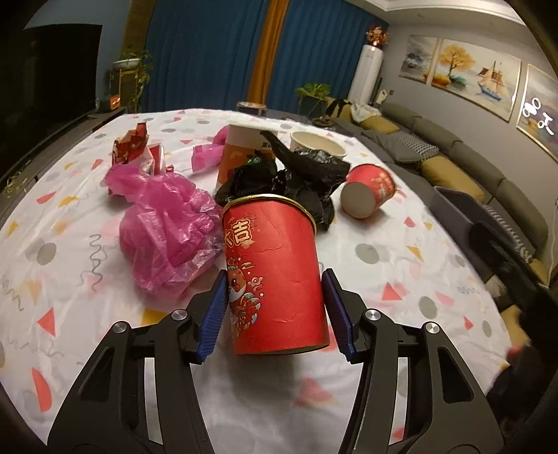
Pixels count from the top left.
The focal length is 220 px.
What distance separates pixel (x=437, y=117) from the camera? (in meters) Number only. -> 1.740
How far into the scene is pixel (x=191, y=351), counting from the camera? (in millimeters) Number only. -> 60
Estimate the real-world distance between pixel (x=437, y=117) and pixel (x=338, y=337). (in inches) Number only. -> 111.1
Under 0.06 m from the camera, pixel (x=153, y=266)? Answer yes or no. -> No.
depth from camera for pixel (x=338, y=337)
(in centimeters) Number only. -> 8.0
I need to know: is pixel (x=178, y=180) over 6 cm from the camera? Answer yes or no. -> Yes.
